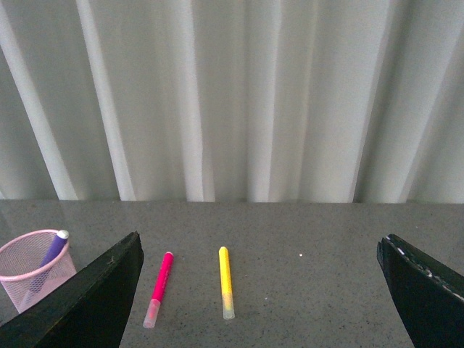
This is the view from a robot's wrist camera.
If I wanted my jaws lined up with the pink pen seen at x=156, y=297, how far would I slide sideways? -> It's 0.117 metres left.
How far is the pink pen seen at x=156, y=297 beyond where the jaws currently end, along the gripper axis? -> The pink pen seen at x=156, y=297: 0.196 metres.
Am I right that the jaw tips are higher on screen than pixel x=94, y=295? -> Yes.
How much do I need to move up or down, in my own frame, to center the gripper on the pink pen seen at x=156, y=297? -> Approximately 0.288 metres down.
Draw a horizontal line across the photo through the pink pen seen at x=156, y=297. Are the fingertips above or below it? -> The fingertips appear above the pink pen seen at x=156, y=297 in the photo.
